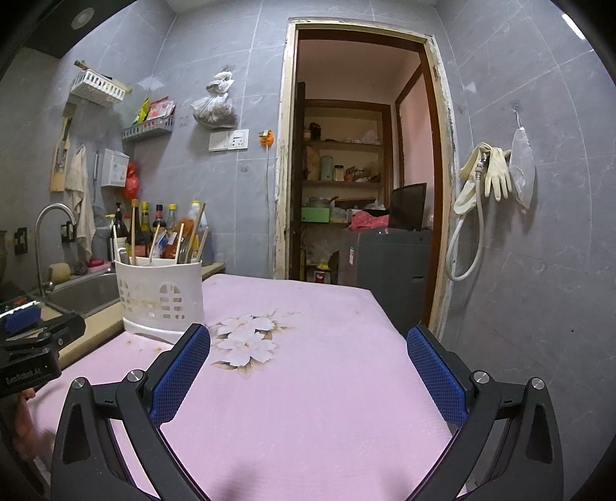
distance from camera to the surface at (x=452, y=181) (cm) ... 83
viewer distance to the surface at (x=281, y=300) (cm) ... 53
nearer of the surface at (x=416, y=279) and the surface at (x=413, y=128) ... surface at (x=416, y=279)
the surface at (x=417, y=123) depth estimate (cm) ... 140
the surface at (x=326, y=209) distance from viewpoint (cm) ... 201
